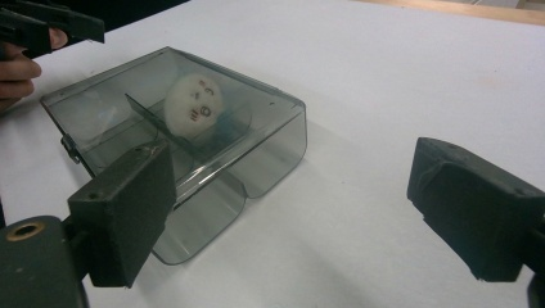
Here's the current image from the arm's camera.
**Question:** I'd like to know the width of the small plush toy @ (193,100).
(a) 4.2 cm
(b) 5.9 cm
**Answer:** (a) 4.2 cm

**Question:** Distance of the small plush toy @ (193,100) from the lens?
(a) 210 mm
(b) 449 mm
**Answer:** (a) 210 mm

